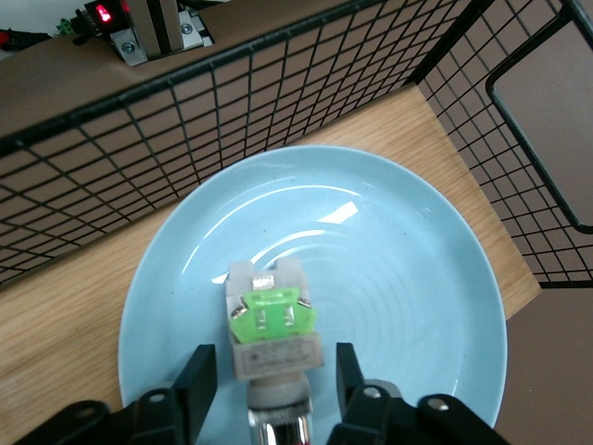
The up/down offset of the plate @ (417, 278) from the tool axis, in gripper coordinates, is 3 centimetres up.
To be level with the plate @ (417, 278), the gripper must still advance 4 centimetres.
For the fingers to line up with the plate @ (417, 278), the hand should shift 8 centimetres right.
